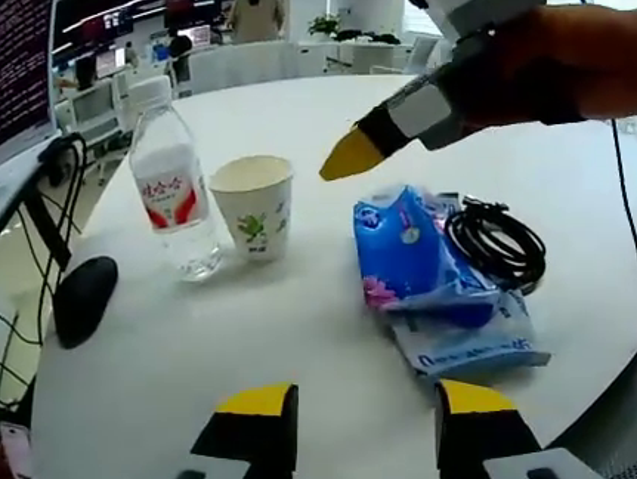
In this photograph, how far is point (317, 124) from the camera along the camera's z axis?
58.4cm

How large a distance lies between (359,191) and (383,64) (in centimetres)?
350.6

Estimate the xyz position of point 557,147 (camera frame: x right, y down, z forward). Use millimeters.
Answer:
(531, -220, 531)

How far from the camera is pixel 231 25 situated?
7.491 ft

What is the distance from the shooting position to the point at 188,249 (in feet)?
0.811

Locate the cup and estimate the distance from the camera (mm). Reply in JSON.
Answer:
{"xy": [251, 204], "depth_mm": 240}

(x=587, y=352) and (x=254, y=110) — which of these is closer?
(x=587, y=352)

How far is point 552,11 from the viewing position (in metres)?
0.095

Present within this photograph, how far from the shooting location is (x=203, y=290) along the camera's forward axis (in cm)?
26.2

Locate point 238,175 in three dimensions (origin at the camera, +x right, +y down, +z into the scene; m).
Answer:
(-0.073, -0.058, 0.274)

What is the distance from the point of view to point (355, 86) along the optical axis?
0.892 m

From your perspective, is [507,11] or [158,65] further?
[158,65]

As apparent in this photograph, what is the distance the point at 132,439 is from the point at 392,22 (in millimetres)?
5158

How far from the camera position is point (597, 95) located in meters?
0.103

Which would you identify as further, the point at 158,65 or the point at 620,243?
the point at 158,65

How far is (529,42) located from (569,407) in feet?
0.787

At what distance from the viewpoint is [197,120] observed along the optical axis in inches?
27.39

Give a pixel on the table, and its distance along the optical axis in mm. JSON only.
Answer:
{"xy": [268, 355], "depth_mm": 210}
